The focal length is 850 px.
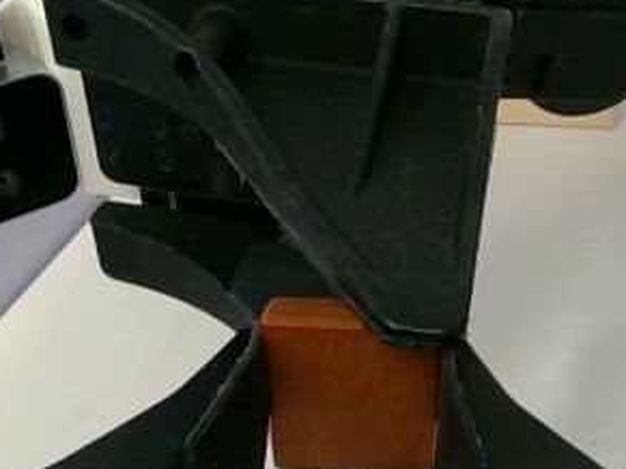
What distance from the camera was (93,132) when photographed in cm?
21.4

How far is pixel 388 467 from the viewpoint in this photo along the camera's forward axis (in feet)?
0.487

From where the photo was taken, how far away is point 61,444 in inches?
24.49

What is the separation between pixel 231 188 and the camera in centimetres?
20.9

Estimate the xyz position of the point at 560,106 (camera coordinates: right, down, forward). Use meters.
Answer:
(0.083, -0.043, 0.277)

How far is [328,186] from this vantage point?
0.157m

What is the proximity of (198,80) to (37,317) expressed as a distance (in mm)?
606

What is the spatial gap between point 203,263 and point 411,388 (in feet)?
0.252

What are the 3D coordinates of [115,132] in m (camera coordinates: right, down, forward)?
(-0.048, -0.025, 0.211)

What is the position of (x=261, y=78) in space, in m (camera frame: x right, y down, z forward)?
(-0.010, -0.032, 0.178)

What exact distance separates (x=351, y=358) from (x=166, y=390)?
20.20 inches

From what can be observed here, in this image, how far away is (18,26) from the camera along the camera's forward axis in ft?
0.767

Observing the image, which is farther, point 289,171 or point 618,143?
point 618,143

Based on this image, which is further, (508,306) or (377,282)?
(508,306)

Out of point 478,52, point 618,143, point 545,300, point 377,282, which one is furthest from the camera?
point 618,143

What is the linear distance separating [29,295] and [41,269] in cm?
2.6

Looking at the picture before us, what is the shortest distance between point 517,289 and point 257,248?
0.438m

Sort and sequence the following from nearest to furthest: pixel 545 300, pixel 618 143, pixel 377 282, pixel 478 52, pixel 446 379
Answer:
pixel 446 379 < pixel 377 282 < pixel 478 52 < pixel 545 300 < pixel 618 143

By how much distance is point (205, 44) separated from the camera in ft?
0.571

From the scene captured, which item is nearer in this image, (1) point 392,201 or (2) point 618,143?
(1) point 392,201

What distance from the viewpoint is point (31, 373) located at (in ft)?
2.243

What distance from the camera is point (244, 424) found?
0.121 meters

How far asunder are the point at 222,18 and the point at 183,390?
3.57 inches
